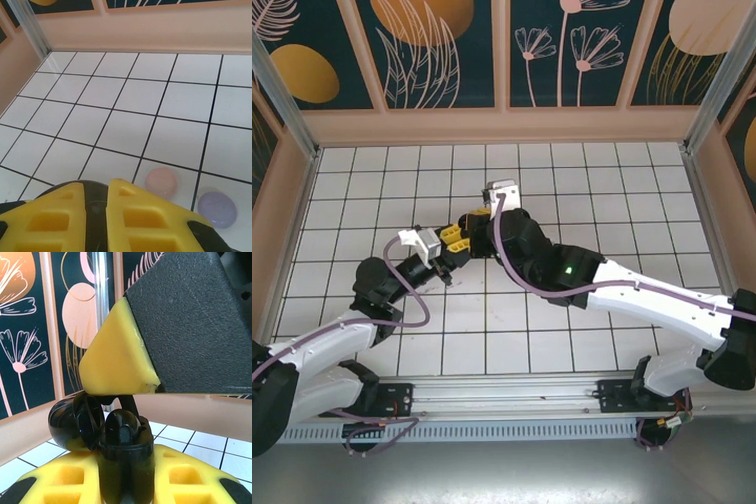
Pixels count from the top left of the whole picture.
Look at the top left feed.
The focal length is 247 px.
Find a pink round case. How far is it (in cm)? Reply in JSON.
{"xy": [160, 183], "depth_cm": 38.9}
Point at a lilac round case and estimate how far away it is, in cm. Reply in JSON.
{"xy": [216, 208], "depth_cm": 33.8}
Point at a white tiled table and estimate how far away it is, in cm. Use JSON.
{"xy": [109, 108], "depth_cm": 55.7}
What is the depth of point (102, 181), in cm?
44.4
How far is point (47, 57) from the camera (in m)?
0.80
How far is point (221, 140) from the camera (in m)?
0.42
